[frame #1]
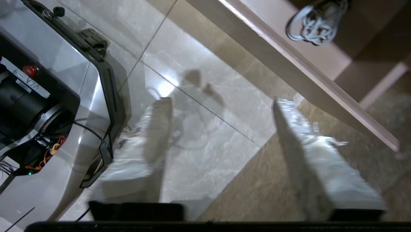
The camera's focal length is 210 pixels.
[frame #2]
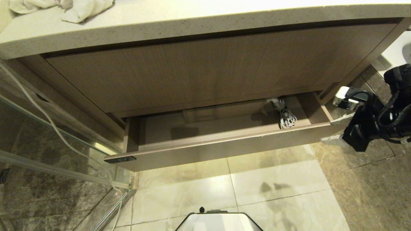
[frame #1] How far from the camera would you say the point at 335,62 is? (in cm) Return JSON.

{"answer_cm": 45.4}

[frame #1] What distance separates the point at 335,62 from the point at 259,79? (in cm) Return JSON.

{"answer_cm": 27.5}

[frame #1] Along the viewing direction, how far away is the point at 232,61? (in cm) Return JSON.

{"answer_cm": 68.8}

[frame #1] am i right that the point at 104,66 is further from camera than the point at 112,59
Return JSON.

{"answer": false}

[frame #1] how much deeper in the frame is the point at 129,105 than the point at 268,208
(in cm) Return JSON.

{"answer_cm": 13.7}

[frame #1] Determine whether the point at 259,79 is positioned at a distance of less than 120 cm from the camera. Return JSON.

{"answer": true}

